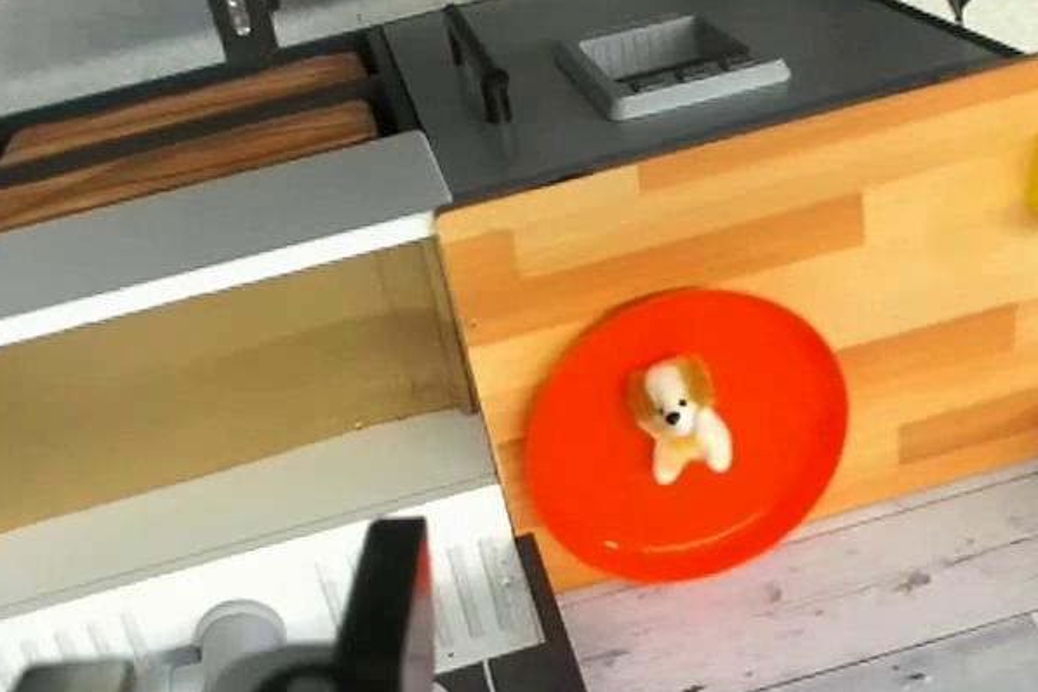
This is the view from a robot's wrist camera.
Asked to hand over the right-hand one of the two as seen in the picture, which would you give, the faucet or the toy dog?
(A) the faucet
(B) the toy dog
B
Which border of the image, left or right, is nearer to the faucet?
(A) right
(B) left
B
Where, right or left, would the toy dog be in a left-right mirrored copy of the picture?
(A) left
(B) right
A
